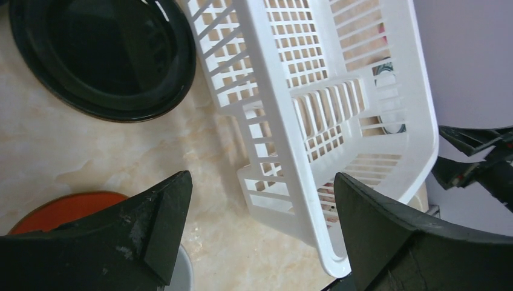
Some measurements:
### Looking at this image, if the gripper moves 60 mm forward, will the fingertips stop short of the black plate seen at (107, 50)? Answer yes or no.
Yes

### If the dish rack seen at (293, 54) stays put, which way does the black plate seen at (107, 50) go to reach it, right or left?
Right

